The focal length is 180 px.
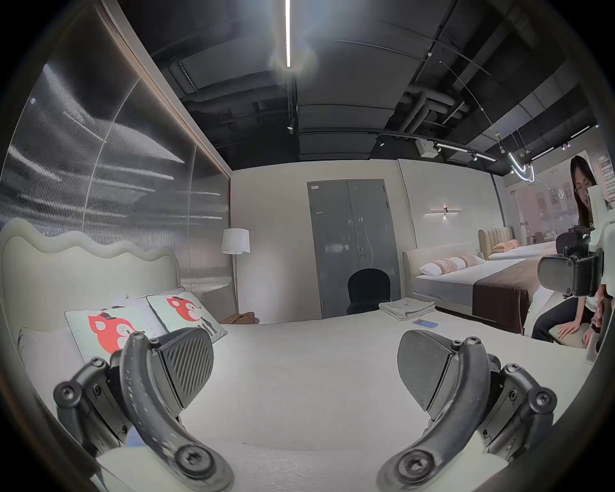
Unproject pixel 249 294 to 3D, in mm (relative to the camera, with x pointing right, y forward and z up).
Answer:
(-947, 2790, -800)

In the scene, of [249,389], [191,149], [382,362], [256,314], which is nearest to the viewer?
[249,389]

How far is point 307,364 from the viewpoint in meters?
0.660

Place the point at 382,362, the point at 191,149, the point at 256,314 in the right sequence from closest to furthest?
the point at 382,362 < the point at 191,149 < the point at 256,314

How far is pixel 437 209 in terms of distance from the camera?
3044 mm

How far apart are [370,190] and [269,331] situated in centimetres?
285.6

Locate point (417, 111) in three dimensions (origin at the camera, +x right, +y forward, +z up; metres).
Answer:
(2.028, 2.378, 2.493)

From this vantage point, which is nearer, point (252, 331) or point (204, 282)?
point (252, 331)

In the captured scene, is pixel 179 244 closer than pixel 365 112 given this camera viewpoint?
Yes

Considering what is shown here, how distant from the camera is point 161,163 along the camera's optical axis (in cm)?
120.5

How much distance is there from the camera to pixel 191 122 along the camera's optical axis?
1.525 m

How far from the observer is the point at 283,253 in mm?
2893

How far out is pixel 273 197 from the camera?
118.09 inches

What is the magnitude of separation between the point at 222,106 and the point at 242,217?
6.481 ft

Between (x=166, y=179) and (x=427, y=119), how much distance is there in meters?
4.939

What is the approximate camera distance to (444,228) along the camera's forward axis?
300.5 cm

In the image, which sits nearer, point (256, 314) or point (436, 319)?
point (436, 319)

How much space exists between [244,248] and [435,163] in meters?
4.217

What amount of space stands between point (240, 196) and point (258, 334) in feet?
8.415

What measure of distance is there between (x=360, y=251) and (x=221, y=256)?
2.179m

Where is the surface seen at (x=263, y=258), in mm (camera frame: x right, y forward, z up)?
(-724, 2871, -211)

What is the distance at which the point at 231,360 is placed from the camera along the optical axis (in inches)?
27.29

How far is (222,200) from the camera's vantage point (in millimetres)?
2669
